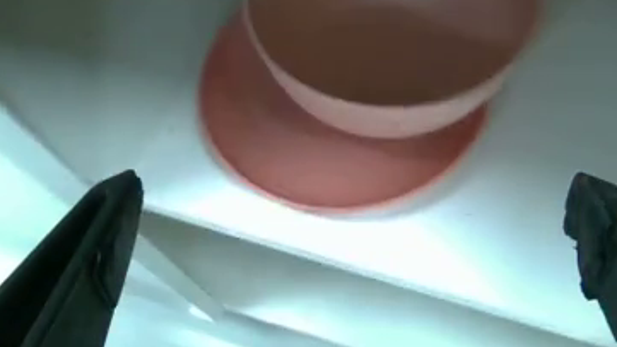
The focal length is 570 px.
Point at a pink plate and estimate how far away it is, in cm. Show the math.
Pixel: (327, 170)
Edges: (200, 87), (441, 176)
Apparent size = √((441 - 200)² + (176 - 87)²) = 257 px
True size ≈ 14.0 cm
Distance = focal length · true size / apparent size = 570 · 14.0 / 257 = 31.1 cm
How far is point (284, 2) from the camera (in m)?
0.293
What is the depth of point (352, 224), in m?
0.292
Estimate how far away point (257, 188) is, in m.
0.293
